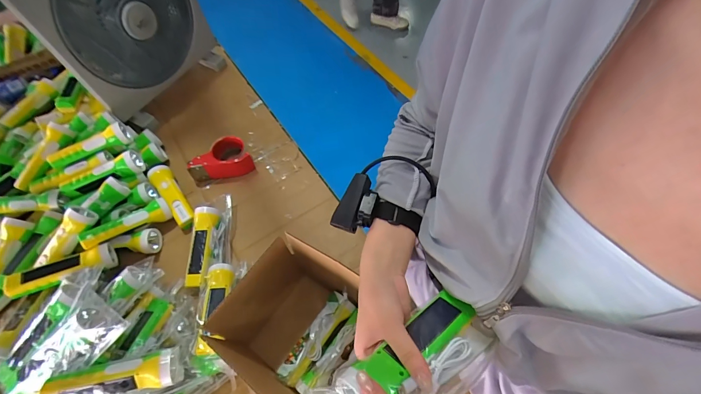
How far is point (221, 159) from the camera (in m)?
0.777
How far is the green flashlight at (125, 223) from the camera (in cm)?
70.2
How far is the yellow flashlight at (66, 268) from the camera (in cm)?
64.1
